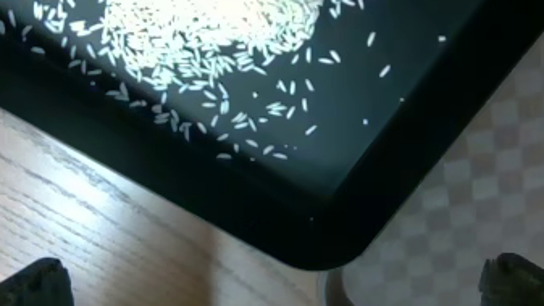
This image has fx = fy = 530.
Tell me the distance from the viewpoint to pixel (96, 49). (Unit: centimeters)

About 22.6 centimeters

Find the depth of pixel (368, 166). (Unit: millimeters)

About 248 millimeters

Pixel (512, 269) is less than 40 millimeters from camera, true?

No

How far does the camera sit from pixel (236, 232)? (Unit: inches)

About 8.6 inches

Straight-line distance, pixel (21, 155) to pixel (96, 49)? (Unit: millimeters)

About 66 millimeters

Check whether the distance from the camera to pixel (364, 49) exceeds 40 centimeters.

No

